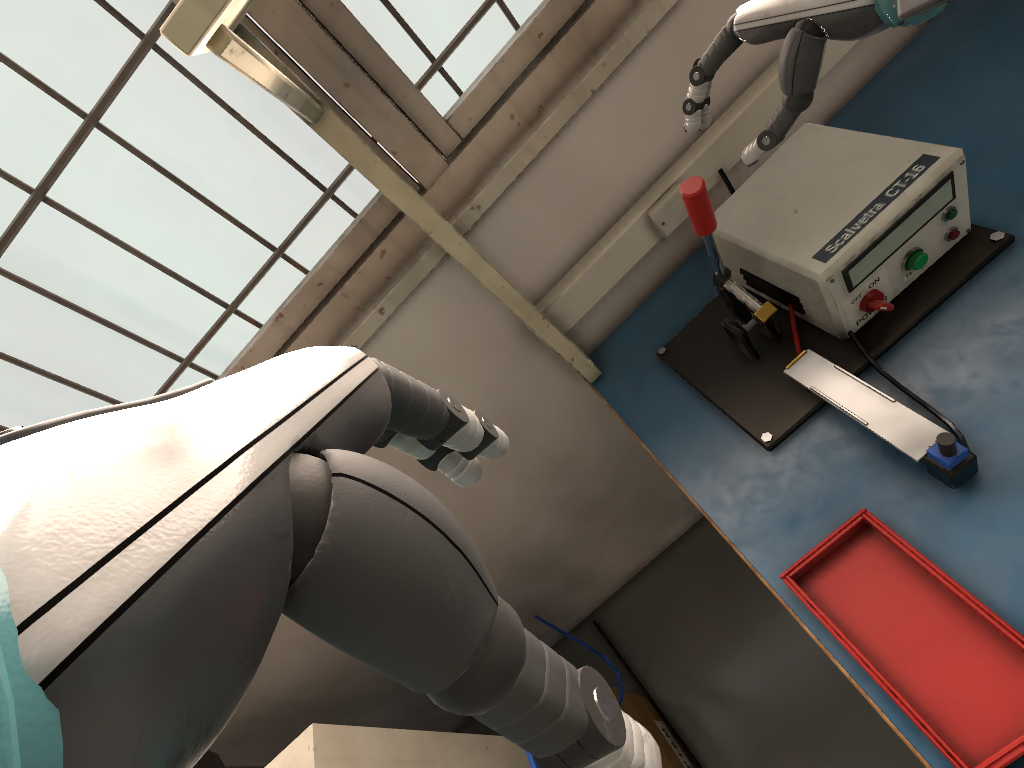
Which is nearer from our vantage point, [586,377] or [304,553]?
[304,553]

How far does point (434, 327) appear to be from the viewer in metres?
0.832

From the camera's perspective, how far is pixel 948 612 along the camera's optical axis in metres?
0.482

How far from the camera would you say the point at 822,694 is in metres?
1.129

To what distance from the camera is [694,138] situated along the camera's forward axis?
81.6 cm

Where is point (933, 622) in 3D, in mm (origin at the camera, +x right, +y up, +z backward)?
(408, -231, -485)

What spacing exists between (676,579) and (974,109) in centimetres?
122.4

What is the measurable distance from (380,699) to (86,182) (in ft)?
5.152

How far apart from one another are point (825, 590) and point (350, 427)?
626 mm

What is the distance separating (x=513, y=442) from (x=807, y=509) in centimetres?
56.3

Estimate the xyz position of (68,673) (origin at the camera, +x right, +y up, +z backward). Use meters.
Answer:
(-0.040, -0.026, -0.045)

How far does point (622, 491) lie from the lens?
1.277 m

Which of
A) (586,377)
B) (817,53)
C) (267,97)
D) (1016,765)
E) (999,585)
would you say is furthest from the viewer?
(267,97)

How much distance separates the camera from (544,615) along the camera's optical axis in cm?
147.4

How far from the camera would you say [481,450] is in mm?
196

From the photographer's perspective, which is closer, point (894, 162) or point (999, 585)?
point (999, 585)

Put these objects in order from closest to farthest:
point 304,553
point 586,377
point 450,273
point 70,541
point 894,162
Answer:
point 70,541, point 304,553, point 894,162, point 450,273, point 586,377

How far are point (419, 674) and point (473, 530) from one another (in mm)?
1102

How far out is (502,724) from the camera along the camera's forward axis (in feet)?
0.327

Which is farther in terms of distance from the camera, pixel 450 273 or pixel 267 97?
pixel 267 97

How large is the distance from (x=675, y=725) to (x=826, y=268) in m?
1.227

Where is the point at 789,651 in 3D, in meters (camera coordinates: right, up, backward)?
(0.667, -0.643, -1.205)

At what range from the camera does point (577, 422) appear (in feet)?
3.541
